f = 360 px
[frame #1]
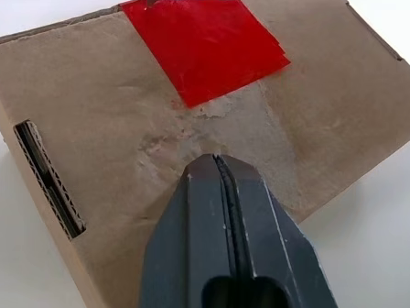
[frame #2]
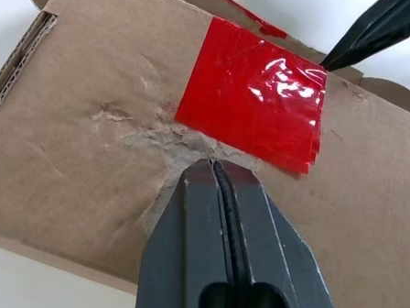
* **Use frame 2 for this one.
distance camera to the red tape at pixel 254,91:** 12.2 centimetres.
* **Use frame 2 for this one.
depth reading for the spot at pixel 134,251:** 9.7 centimetres.
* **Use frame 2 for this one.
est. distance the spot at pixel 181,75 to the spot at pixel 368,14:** 8.4 centimetres.
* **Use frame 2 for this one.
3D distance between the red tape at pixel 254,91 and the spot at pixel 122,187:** 5.4 centimetres.
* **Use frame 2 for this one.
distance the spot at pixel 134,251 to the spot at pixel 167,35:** 6.8 centimetres.
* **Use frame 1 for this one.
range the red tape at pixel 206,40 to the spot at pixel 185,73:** 1.7 centimetres.
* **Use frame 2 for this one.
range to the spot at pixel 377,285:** 11.3 centimetres.
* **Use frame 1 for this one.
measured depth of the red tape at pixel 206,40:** 12.6 centimetres.
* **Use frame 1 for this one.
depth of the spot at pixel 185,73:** 11.8 centimetres.
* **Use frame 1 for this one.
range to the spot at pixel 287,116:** 12.0 centimetres.
